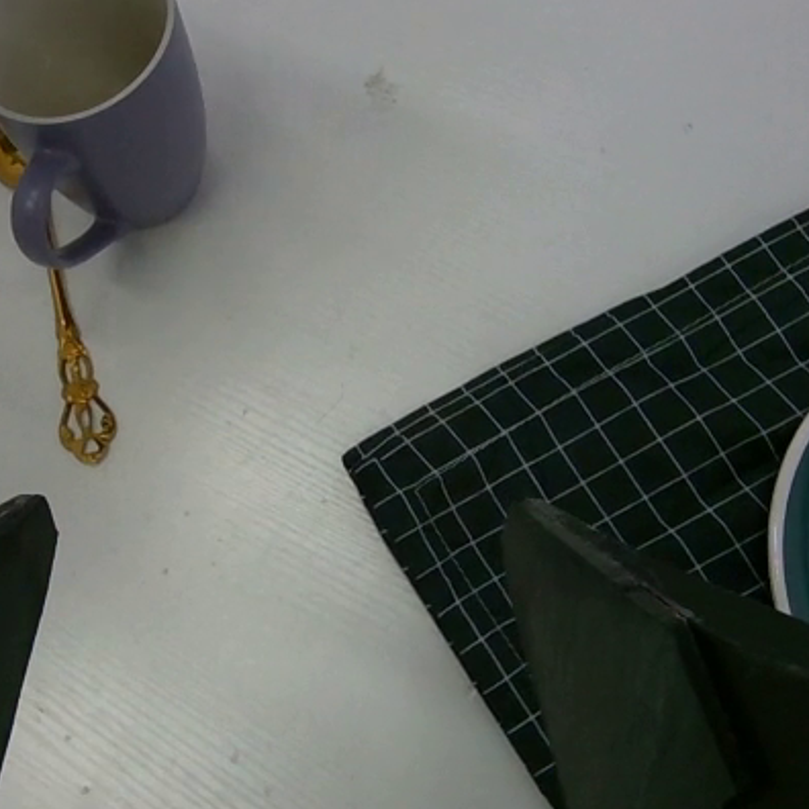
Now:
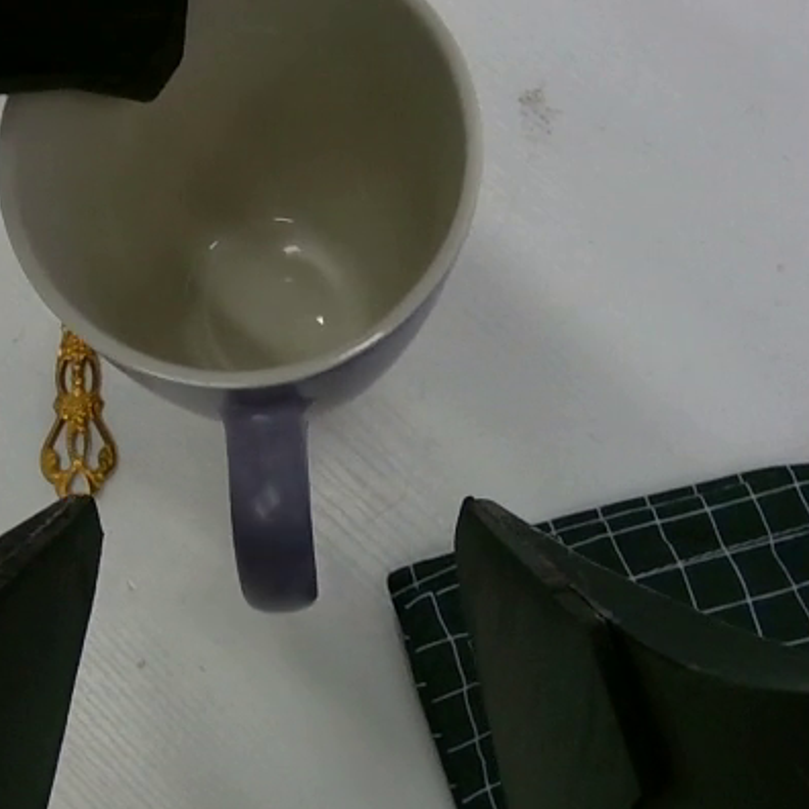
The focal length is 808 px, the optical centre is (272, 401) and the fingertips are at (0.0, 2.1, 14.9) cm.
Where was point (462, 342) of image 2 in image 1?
[363, 269]
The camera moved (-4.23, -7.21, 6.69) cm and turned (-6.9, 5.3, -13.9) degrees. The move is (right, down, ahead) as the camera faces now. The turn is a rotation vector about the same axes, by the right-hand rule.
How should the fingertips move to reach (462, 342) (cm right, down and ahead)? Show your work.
Same point in image 1: (363, 269)
Lens distortion: small
Without the rotation = (363, 269) rotated by (6.9, -5.3, 13.9) degrees = (331, 186)
Parallax in y = 186 - 342 = -156 px
Pixels from centre = 186 - 401 = -215 px
Depth = (focal length × move down - pixels from centre × move ahead) / parallax = (808 × (-7.21) - (-215) × 6.69) / (-156) = (-5825.68 - (-1438.35)) / (-156) = -4387.33 / (-156) = 28.1 cm
Right of the camera = (x - centre x) × depth / focal length = (462 - 272) × 28.1 / 808 = 6.6 cm
Down from the camera = (y - centre y) × depth / focal length = (342 - 401) × 28.1 / 808 = -2.1 cm
From the fingertips = (right, down, depth) - fingertips = (6.6, -2.1, 28.1) - (0.0, 2.1, 14.9) = (6.6, -4.2, 13.2) cm
Between the fingers? no
